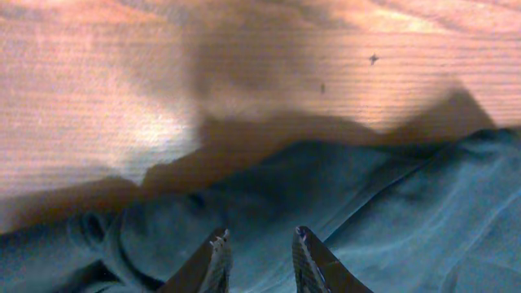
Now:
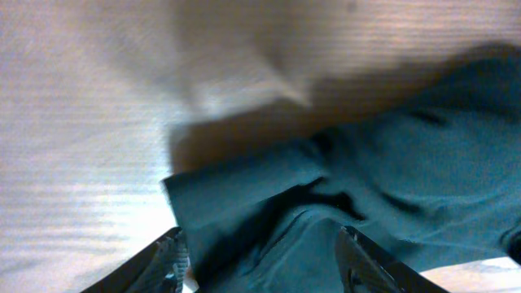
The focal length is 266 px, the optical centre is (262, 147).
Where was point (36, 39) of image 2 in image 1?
[45, 118]
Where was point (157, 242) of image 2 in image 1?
on the gripper
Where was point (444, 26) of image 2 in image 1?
[405, 103]
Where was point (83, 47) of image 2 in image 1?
[85, 124]
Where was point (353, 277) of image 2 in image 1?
on the gripper
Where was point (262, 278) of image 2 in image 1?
out of view
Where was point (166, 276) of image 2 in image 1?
on the gripper
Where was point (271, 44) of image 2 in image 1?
[251, 120]
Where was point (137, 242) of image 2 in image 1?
out of view
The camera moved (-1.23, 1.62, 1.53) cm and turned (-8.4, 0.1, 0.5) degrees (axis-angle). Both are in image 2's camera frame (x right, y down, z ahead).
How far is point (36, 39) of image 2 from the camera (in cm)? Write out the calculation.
Same point in image 1: (45, 118)
Lens distortion: small
Without the rotation = (45, 118) rotated by (8.4, -0.1, -0.5) degrees = (38, 80)
Disparity in y = 80 − 39 = 41 px
Pixels from centre = 80 − 147 = -67 px
Depth = (focal length × move down − pixels from centre × move ahead) ÷ disparity = (266 × 1.62 − (-67) × 1.53) ÷ 41 = (430.92 − (-102.51)) ÷ 41 = 533.43 ÷ 41 = 13.0 cm
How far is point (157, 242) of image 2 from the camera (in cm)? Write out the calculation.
Same point in image 1: it moves with the camera, so can't triangulate
Depth ≈ 7.7 cm
